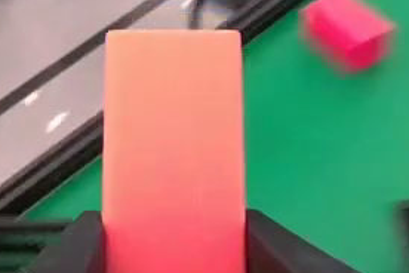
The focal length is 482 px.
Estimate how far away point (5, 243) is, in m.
0.313
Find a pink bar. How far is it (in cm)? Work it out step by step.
Location: (175, 177)
Edge pixels: (103, 175), (243, 175)
Apparent size = 243 - 103 = 140 px
True size ≈ 2.9 cm
Depth = focal length × true size / apparent size = 482 × 2.9 / 140 = 10.0 cm
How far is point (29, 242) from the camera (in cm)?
30.8
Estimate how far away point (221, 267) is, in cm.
9.5
